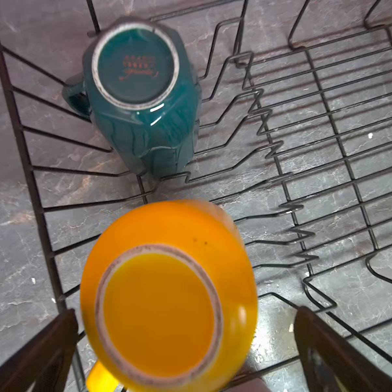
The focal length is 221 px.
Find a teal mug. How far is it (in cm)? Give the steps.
Position in the image: (142, 95)
Opposite edges: (104, 137), (188, 58)
Size in the image = sqrt((188 - 104)**2 + (137 - 58)**2) = 115 px
True size ~ 6.3 cm
Depth = focal length * true size / size in the image = 221 * 6.3 / 115 = 12.1 cm
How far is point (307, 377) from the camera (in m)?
0.087
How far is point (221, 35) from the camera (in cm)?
27.5
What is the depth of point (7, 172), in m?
0.242
